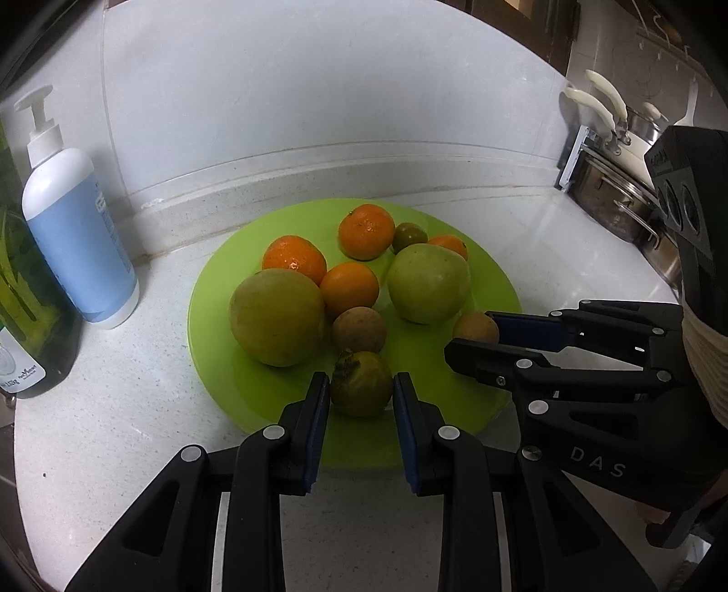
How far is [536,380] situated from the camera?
0.083 m

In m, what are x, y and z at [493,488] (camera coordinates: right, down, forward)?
(0.037, 0.050, 0.060)

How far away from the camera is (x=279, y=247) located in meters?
0.157

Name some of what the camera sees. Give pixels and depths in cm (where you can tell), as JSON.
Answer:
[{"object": "green dish soap bottle", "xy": [27, 292]}, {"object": "small green-orange fruit", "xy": [362, 385], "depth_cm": 11.1}, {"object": "lime green plate", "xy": [282, 401]}, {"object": "small brown fruit", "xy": [476, 326], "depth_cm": 13.6}, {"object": "blue-and-white pump bottle", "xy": [75, 237]}]

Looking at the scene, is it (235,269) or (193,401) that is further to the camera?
(235,269)

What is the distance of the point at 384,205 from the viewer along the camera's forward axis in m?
0.244

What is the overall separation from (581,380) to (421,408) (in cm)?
6.0

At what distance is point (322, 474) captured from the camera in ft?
0.383

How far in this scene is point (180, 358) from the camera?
0.148 meters

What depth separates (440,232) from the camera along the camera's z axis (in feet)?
0.744

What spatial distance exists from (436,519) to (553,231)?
376mm

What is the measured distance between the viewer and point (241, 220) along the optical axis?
0.237 metres

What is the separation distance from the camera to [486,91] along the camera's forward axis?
0.255m

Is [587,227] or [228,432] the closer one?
[228,432]

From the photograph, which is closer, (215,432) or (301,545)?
(301,545)

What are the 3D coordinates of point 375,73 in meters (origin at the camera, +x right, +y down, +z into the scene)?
(0.014, -0.225, 0.197)

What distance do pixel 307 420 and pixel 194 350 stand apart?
0.086 m

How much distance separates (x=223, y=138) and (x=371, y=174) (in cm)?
15.4
